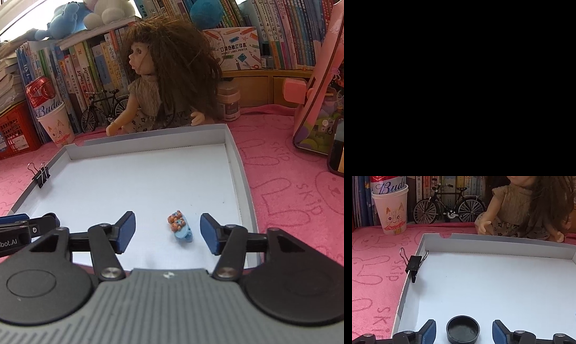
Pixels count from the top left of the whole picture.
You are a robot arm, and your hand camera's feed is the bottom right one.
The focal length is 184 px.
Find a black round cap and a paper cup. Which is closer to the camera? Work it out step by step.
Black round cap: pixel (463, 331), depth ≈ 18.7 cm
Paper cup: pixel (391, 213), depth ≈ 33.3 cm
Compare the depths: 18.7 < 33.3
Answer: black round cap
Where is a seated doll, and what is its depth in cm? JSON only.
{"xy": [525, 198], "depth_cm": 32.4}
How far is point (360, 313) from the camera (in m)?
0.200
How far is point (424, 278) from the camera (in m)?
0.255
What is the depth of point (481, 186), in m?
0.406
